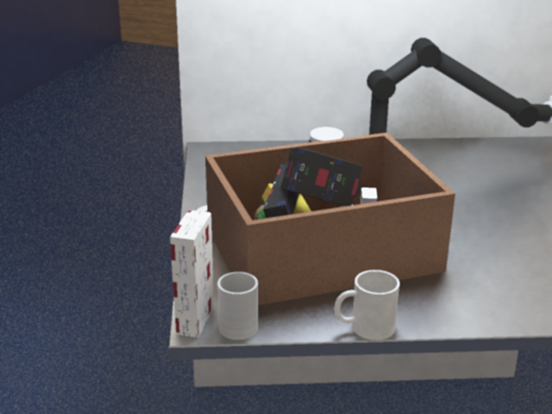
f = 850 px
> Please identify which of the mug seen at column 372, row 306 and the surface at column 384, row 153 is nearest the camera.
Between the mug seen at column 372, row 306 and the surface at column 384, row 153, the one that comes first in depth is the mug seen at column 372, row 306.
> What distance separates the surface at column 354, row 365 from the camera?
Along the camera's viewing axis, the surface at column 354, row 365 is 256 centimeters out.
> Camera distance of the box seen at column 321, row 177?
Along the camera's viewing axis, the box seen at column 321, row 177 is 157 centimeters out.
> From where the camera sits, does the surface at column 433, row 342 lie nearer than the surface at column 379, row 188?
yep
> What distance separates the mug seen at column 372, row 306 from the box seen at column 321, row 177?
In the real scene, the mug seen at column 372, row 306 and the box seen at column 321, row 177 are separated by 28 centimeters, point to point.
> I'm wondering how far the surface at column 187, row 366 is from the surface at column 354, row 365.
In the real scene, the surface at column 354, row 365 and the surface at column 187, row 366 are separated by 52 centimeters, point to point.
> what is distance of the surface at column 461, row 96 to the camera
The distance between the lens and the surface at column 461, row 96 is 217 centimeters.
